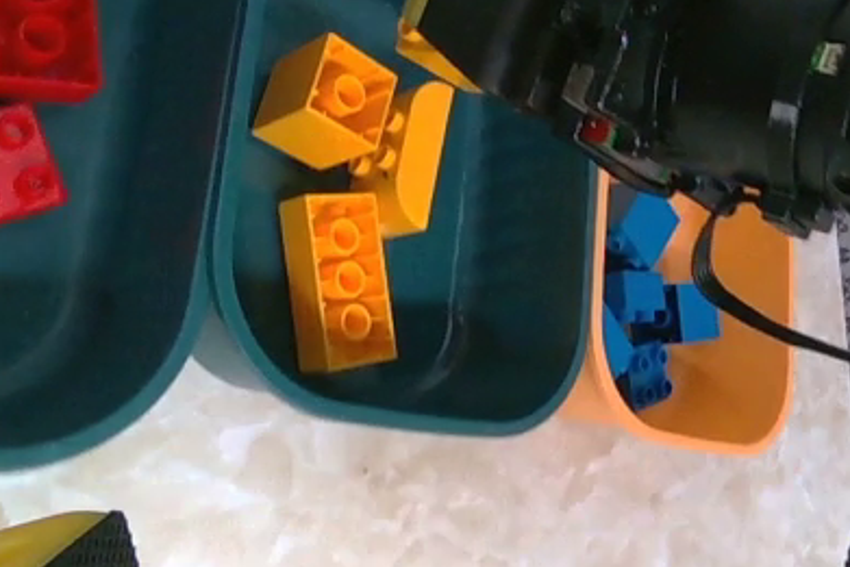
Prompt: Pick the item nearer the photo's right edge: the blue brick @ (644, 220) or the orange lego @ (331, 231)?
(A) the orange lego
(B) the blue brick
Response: B

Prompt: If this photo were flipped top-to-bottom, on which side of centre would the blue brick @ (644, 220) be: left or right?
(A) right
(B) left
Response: A

